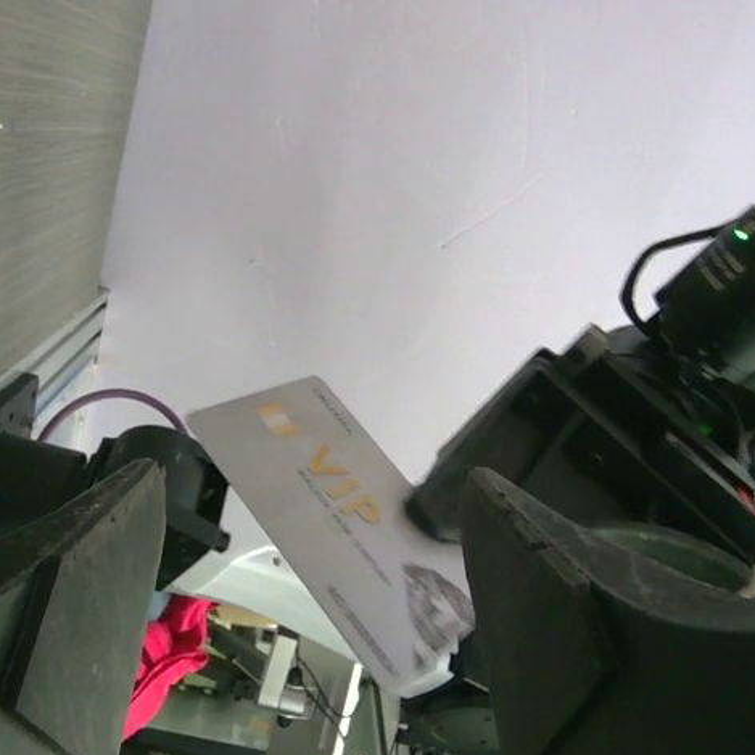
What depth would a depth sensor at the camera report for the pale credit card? Around 18.4 cm.
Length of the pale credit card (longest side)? Around 8.5 cm.
